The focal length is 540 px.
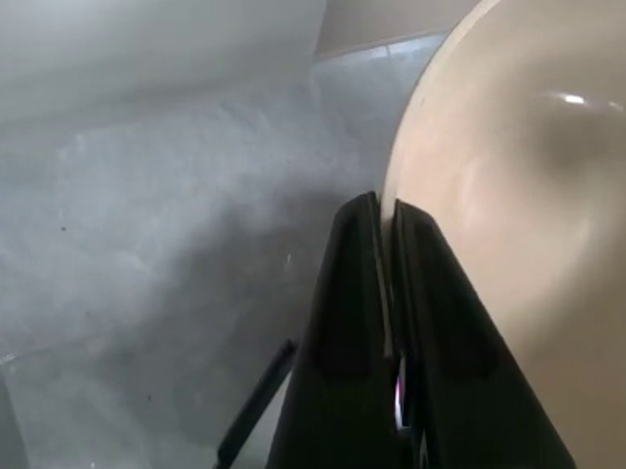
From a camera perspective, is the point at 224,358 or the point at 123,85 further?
the point at 224,358

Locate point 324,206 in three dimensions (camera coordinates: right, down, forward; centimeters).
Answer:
(1.7, -3.6, 70.3)

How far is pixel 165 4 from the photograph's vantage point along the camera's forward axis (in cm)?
33.5

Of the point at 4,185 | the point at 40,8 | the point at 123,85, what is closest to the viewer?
the point at 40,8

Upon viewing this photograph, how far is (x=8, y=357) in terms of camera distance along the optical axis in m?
0.663

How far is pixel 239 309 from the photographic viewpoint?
0.693 m

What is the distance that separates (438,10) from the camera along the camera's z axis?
56.7cm

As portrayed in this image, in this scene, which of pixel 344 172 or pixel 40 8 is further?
pixel 344 172

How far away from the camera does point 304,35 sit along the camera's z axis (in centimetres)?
45.3

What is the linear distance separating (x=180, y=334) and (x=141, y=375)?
0.070 metres

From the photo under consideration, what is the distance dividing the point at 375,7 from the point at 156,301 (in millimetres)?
432

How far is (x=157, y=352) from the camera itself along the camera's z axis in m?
0.684

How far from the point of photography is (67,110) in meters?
0.488

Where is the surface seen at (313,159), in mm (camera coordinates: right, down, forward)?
(2, -98, 699)

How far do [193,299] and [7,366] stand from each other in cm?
23.4

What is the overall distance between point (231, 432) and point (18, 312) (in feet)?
1.108

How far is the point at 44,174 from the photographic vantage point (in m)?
0.659

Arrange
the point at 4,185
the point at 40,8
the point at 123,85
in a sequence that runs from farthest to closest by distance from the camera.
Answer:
the point at 4,185, the point at 123,85, the point at 40,8

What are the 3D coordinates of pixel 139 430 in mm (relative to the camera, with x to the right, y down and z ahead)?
(-218, 249, 686)

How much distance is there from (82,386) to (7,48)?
1.522 feet

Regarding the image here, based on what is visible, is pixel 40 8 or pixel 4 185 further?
pixel 4 185

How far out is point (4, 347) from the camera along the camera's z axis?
26.08 inches

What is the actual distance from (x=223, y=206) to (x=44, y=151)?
8.60 inches
